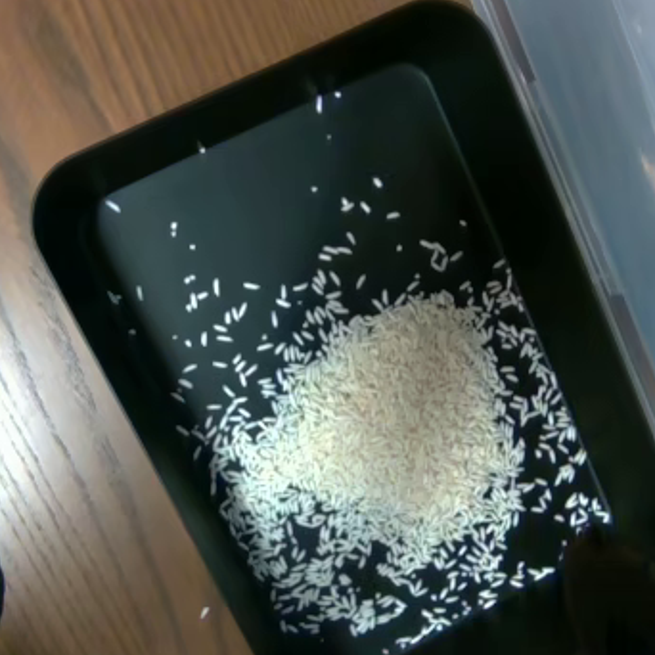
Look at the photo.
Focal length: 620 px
In gripper coordinates, the vertical delta from the gripper's pointing axis to the black tray seen at (424, 125) is 0.037 meters up.
In the gripper's forward direction, the gap from the tips to the black tray seen at (424, 125) measures 0.212 meters.
The left/right gap between the gripper fingers and the black tray seen at (424, 125) measures 0.063 meters right.
